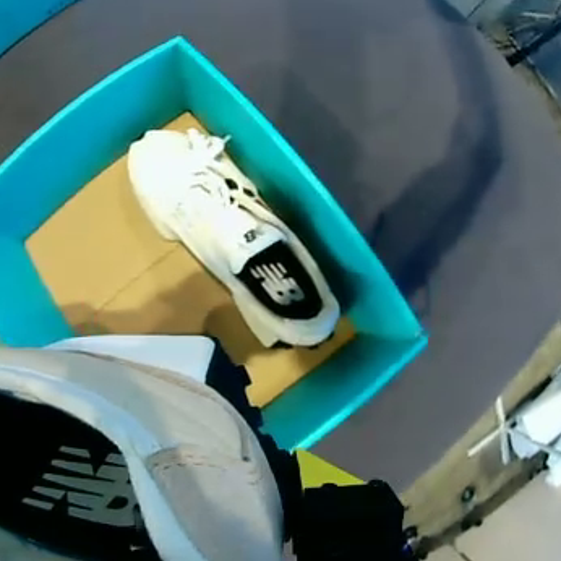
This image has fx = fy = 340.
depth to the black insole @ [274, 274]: 35.1 cm
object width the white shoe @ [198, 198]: 7.6 cm
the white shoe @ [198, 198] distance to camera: 29.1 cm
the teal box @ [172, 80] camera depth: 29.6 cm
